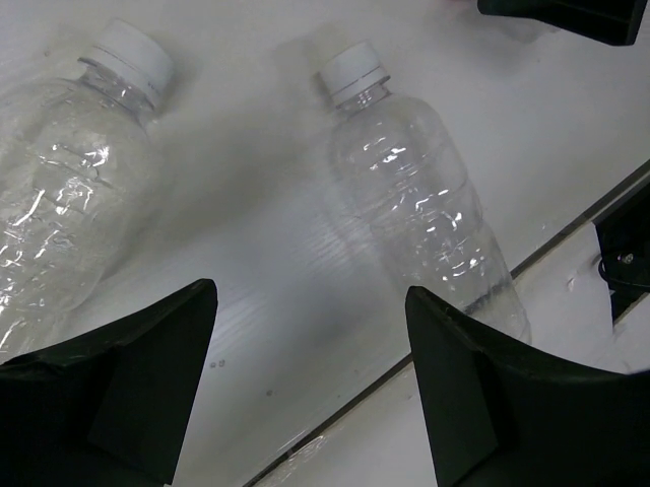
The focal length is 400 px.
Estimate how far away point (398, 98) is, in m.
0.251
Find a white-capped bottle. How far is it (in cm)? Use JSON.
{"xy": [396, 159], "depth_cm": 25.8}
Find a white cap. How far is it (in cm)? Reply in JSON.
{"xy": [123, 50], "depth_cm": 15.5}
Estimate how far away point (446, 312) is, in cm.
11.0
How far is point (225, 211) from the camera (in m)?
0.221
